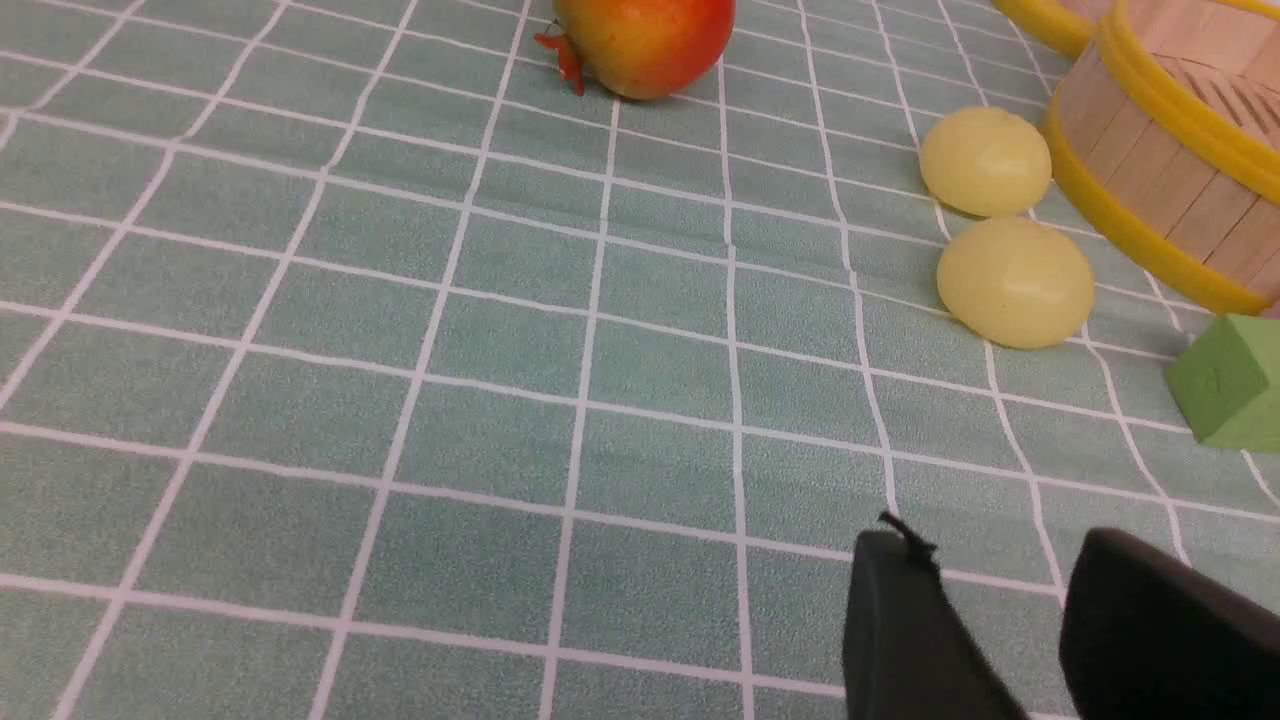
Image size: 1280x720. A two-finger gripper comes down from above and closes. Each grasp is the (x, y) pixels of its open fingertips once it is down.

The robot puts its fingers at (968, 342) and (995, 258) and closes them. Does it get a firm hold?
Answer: Yes

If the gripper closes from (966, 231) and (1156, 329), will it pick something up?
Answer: No

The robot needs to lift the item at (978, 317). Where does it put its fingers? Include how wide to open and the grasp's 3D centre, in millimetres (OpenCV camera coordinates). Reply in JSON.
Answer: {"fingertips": [[907, 261], [1096, 349]], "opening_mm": 75, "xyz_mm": [132, -25, 336]}

